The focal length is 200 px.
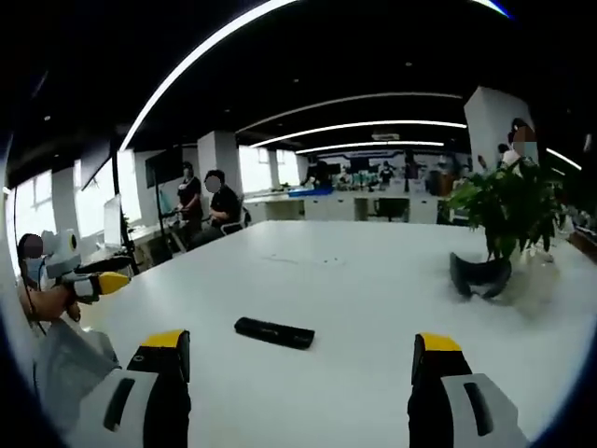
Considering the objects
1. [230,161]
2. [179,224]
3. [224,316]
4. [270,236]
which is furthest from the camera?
[230,161]

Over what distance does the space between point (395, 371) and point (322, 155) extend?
19.681 ft

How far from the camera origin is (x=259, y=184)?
17.619 ft

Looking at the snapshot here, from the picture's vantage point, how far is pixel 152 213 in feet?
10.94

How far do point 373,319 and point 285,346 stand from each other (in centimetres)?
16.8

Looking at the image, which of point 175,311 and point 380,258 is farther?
point 380,258

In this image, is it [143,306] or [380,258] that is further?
[380,258]

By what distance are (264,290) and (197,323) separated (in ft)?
0.61

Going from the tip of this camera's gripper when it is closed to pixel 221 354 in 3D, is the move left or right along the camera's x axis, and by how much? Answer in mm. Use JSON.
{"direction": "left", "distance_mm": 145}

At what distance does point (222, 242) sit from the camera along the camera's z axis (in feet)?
3.14

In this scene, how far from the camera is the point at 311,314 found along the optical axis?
0.37 m

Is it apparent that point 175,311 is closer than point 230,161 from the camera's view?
Yes

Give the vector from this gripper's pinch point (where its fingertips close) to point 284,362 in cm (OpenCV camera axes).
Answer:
(-3.6, 13.4, 13.2)

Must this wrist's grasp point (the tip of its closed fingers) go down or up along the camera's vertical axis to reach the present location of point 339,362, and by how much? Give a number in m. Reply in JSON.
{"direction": "down", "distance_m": 0.128}

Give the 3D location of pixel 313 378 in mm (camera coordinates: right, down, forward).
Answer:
(19, 194, 226)

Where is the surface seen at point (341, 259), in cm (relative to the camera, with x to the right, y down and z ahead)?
(13.2, 6.5, 61.3)

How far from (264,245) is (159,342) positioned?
2.564 ft

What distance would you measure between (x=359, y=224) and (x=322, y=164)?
300.3 centimetres

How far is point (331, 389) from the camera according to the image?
0.20m

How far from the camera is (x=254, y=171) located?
5.14 meters

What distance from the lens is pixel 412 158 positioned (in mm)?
3089

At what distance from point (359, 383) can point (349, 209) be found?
2.68 m

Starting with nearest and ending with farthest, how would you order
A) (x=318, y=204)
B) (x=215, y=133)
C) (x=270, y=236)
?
(x=270, y=236)
(x=318, y=204)
(x=215, y=133)

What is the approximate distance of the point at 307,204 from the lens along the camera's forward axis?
303.8cm

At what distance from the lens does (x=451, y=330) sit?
244mm

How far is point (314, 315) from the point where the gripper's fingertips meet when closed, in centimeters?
26.1

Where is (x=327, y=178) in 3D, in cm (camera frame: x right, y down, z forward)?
(55.2, -121.8, 378.1)
